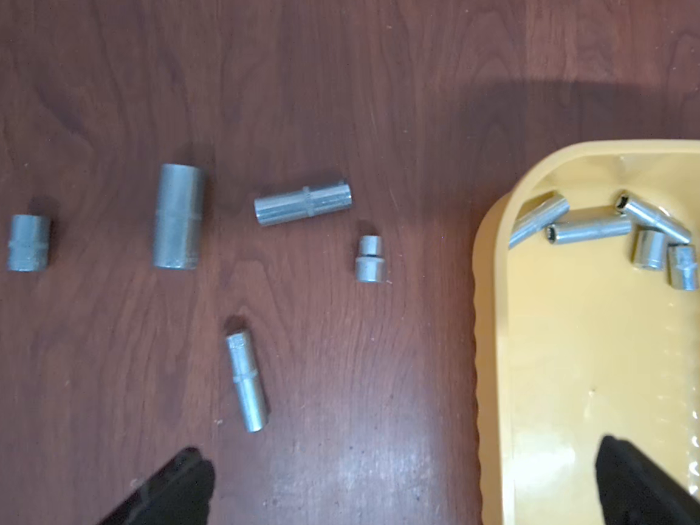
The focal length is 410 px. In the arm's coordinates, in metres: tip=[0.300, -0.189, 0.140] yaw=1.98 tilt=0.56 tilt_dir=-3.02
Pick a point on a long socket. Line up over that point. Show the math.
Long socket: pixel (245, 377)
Where the gripper would land: (368, 338)
Offset right in the picture ~ -0.060 m
Offset up in the picture ~ -0.013 m
Picture right, in the arm's axes = (cos(yaw), sin(yaw)) = (cos(1.98), sin(1.98)) = (-0.398, 0.917)
Picture up, in the arm's axes = (-sin(yaw), cos(yaw)) = (-0.917, -0.398)
Move = offset right * picture right + offset up * picture up = -0.060 * (-0.398, 0.917) + (-0.013) * (-0.917, -0.398) = (0.036, -0.050) m
Goal = tip + move = (0.300, -0.189) + (0.036, -0.050) = (0.336, -0.239) m
Length of the move = sqrt(0.036**2 + (-0.050)**2) = 0.062 m
Lined up before moving (within 0.02 m)? 0.062 >= 0.02, so no
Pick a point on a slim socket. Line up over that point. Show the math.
Slim socket: pixel (638, 209)
Where the gripper would land: (368, 338)
Offset right in the picture ~ 0.155 m
Offset up in the picture ~ 0.066 m
Picture right, in the arm's axes = (cos(yaw), sin(yaw)) = (cos(1.98), sin(1.98)) = (-0.398, 0.917)
Picture up, in the arm's axes = (-sin(yaw), cos(yaw)) = (-0.917, -0.398)
Move = offset right * picture right + offset up * picture up = 0.155 * (-0.398, 0.917) + 0.066 * (-0.917, -0.398) = (-0.122, 0.116) m
Goal = tip + move = (0.300, -0.189) + (-0.122, 0.116) = (0.178, -0.073) m
Length of the move = sqrt((-0.122)**2 + 0.116**2) = 0.168 m
Lined up before moving (within 0.02 m)? 0.168 >= 0.02, so no
